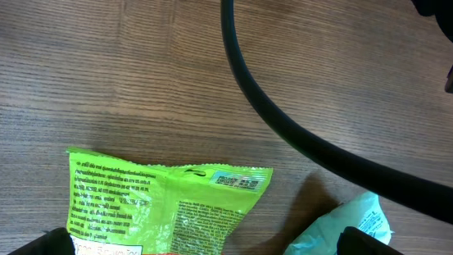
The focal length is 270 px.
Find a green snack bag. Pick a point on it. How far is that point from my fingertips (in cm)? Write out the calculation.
Where the fingertips would meet: pixel (204, 242), depth: about 9.5 cm
Green snack bag: pixel (156, 214), depth: about 18.0 cm
Forward = object depth - fingertip depth = 18.0 - 9.5 = 8.5 cm
Right of the fingertips: about -3.4 cm
Down from the fingertips: about 1.1 cm
Straight-line distance = sqrt(forward^2 + right^2 + down^2) = sqrt(8.5^2 + (-3.4)^2 + 1.1^2) = 9.2 cm
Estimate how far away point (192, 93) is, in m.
0.21
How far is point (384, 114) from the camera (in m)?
0.26
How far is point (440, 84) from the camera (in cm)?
27.7
